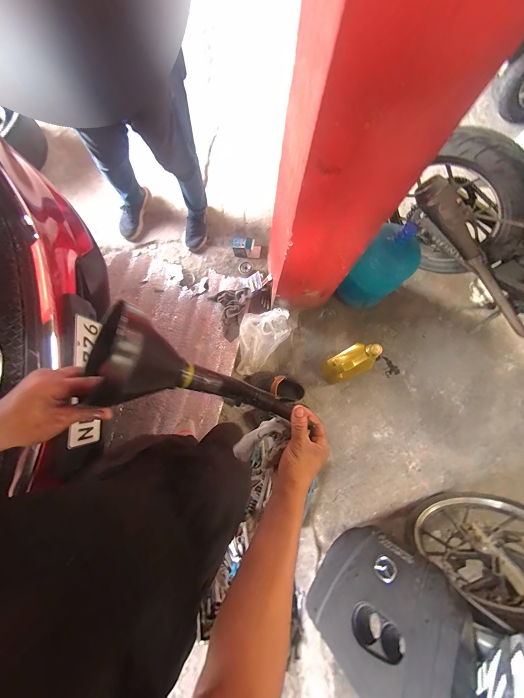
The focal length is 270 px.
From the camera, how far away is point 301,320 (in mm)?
1356

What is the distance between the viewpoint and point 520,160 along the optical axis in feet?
2.791

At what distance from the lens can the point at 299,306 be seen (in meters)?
1.333

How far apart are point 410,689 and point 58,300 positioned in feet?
4.806

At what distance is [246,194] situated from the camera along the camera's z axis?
1966 mm

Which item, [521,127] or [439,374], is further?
[521,127]

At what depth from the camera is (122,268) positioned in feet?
4.582

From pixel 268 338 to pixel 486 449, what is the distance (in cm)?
113.6

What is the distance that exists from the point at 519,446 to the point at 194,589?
1.539 metres

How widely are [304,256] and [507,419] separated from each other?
1.282 m

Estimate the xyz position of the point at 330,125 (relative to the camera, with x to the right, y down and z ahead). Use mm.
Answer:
(118, -385, 463)

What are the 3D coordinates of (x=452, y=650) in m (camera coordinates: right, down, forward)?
(0.502, 0.794, 0.709)

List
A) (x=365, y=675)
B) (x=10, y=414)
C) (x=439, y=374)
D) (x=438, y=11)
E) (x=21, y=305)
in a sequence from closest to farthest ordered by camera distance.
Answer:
(x=10, y=414)
(x=438, y=11)
(x=21, y=305)
(x=365, y=675)
(x=439, y=374)

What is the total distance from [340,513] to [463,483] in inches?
21.82

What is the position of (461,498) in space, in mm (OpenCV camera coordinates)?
(847, 635, 1146)

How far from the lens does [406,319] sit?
138.9cm

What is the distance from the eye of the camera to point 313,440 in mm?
431

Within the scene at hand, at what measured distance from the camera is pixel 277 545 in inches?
13.91

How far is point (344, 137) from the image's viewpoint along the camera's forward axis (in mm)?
488

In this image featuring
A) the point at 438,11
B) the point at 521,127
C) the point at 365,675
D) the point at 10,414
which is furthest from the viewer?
the point at 521,127

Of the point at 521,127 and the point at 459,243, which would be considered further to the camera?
the point at 521,127

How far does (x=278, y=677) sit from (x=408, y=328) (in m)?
1.381

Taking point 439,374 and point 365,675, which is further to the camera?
point 439,374
